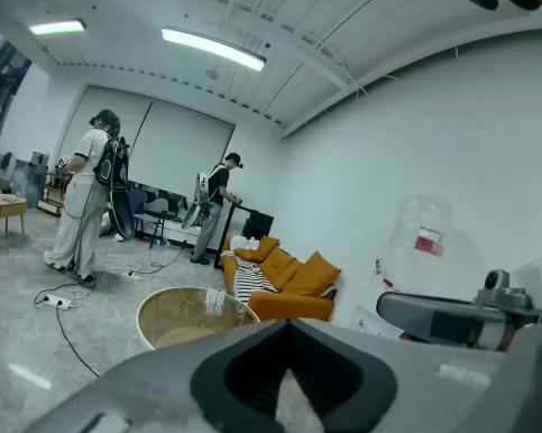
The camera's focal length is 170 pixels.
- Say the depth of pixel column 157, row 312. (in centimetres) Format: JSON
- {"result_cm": 70.0}
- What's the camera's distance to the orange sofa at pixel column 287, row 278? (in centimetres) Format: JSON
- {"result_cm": 144.6}
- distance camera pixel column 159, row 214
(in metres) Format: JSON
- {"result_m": 2.463}
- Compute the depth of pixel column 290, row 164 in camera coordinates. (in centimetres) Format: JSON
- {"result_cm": 275.0}
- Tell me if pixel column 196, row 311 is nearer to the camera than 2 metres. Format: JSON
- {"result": true}
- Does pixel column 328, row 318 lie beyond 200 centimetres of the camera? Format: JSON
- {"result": false}
